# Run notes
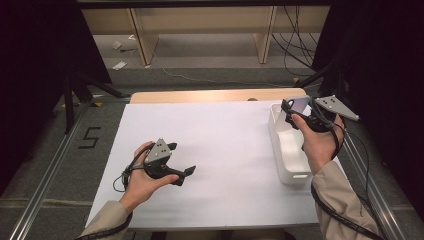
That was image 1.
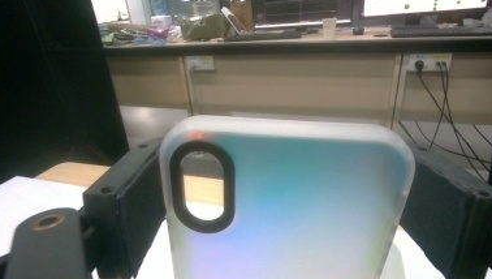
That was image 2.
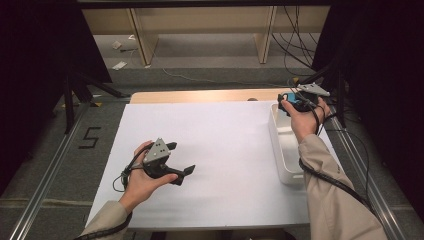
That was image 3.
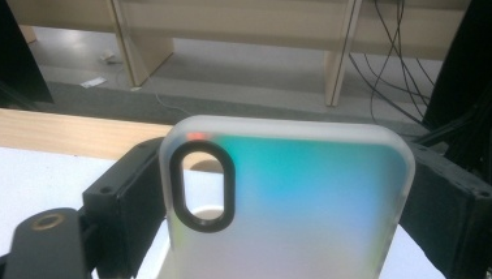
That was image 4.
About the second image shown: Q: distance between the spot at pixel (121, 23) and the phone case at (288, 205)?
Roughly 2217 mm
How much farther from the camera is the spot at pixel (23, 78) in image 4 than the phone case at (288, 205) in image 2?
1166 mm
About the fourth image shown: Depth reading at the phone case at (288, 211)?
Roughly 81 mm
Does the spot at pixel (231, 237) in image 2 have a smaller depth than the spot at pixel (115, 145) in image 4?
Yes
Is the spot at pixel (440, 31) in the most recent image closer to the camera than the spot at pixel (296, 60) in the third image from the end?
Yes
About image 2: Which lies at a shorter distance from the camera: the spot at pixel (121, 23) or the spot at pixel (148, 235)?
The spot at pixel (148, 235)
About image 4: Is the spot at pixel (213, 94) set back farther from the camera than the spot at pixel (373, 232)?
Yes
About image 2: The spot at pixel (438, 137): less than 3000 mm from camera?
Yes
